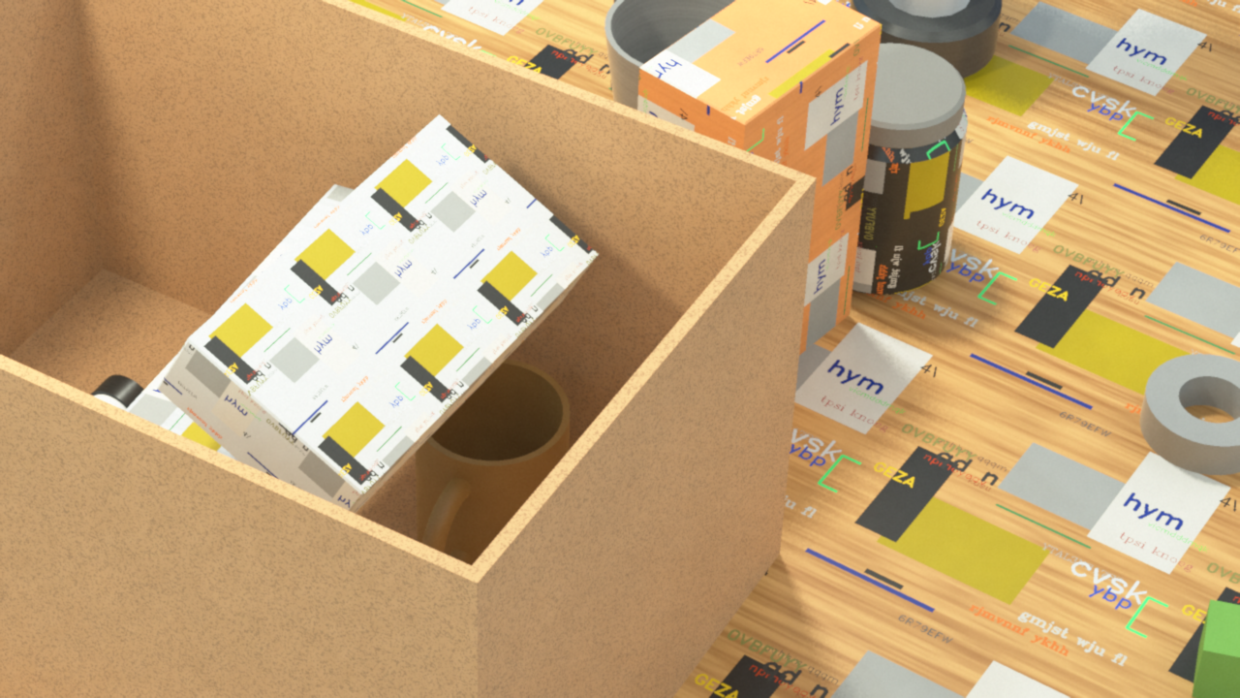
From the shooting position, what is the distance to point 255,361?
1.15 m

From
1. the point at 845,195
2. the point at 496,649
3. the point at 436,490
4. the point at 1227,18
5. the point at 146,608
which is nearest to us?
the point at 496,649

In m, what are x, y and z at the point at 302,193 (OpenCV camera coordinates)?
(-0.145, -0.071, 1.379)

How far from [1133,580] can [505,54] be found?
0.48 meters

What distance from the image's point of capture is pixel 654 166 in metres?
1.25

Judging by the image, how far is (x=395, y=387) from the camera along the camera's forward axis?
1.17m

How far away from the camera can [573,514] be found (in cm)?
111.0

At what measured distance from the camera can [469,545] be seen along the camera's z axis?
132.2 centimetres

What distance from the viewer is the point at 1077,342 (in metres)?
1.48

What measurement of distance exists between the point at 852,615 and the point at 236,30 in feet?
1.23

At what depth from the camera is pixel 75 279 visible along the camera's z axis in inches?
57.94

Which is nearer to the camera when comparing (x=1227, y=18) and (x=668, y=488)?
(x=668, y=488)

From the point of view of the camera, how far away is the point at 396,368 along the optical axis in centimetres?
117.8

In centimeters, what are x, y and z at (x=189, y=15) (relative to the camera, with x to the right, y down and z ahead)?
(-19.2, -14.9, 134.6)

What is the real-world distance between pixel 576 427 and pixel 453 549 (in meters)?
0.09

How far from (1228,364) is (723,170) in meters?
0.33

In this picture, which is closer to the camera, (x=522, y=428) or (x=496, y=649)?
(x=496, y=649)
